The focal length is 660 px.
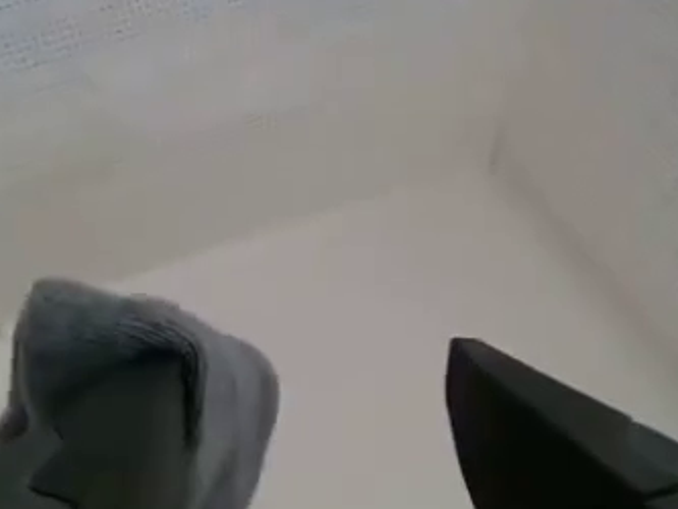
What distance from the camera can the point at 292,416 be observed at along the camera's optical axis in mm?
316

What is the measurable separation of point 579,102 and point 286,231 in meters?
0.17

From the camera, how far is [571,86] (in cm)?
35.0

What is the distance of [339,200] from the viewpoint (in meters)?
0.39

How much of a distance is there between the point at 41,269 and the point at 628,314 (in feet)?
1.00

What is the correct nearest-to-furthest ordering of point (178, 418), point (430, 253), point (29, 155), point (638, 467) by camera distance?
point (638, 467)
point (178, 418)
point (29, 155)
point (430, 253)

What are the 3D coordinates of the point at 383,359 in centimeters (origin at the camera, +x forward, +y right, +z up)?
(34.0, 2.1, -5.3)

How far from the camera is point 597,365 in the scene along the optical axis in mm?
345

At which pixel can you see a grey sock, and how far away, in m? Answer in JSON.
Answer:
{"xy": [135, 418], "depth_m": 0.074}

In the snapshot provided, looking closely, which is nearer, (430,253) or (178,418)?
(178,418)

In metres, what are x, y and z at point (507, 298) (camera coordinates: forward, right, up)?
(0.369, 0.089, -0.024)

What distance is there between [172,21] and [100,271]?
143mm

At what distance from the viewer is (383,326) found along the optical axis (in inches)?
13.86

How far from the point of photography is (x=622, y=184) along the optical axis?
34.3 centimetres

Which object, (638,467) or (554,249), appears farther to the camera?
(554,249)

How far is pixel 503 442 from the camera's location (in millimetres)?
89

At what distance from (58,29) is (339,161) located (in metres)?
0.17

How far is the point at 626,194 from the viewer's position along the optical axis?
342mm
